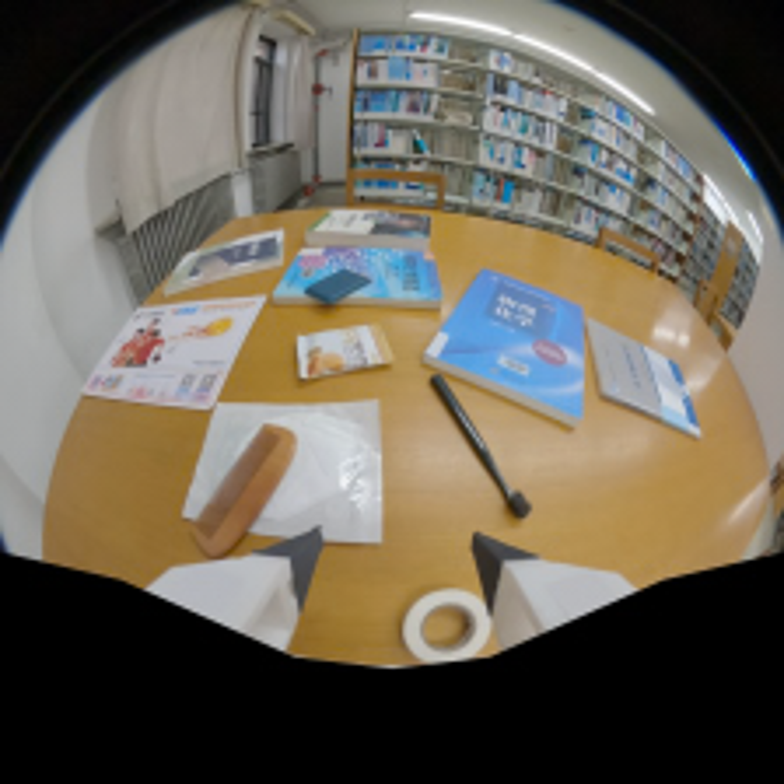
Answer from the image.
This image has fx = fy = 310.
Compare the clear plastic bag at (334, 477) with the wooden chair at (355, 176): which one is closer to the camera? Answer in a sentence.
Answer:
The clear plastic bag is closer.
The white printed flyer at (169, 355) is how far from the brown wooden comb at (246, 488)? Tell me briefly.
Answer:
About 10.2 inches, straight-line.
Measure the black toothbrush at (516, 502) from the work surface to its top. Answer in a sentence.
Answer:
I'd say 0.6 inches.
